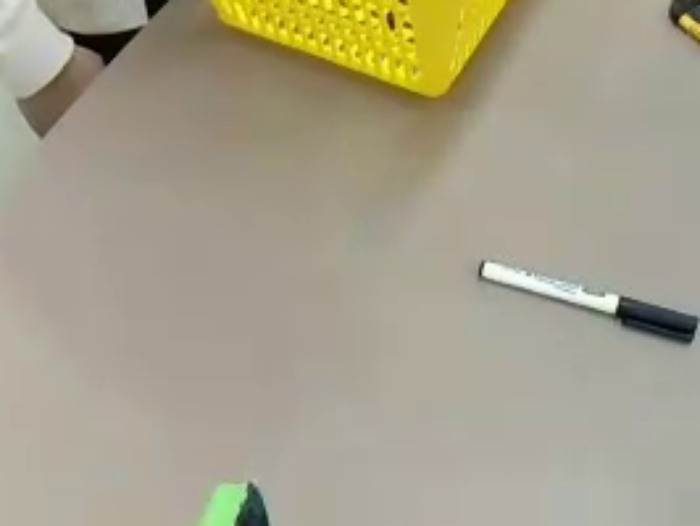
[request] Is the spot at pixel [214, 427] in front of the spot at pixel [696, 11], as seen from the camera?
[reply] yes
[request] Find the distance between the spot at pixel [461, 295] and the camera. (in centimeters) A rough figure will do.
[reply] 58 cm
[request] How far is the spot at pixel [448, 164] from where the picture was taken in centimeters? A rough figure will do.
[reply] 63 cm
[request] camera-to-spot at pixel [198, 114] minus camera-to-spot at pixel [588, 508] in centimeters? A rough figure will do.
[reply] 17 cm
[request] Are the camera and the spot at pixel [135, 69] more than 30 cm apart?
[reply] yes
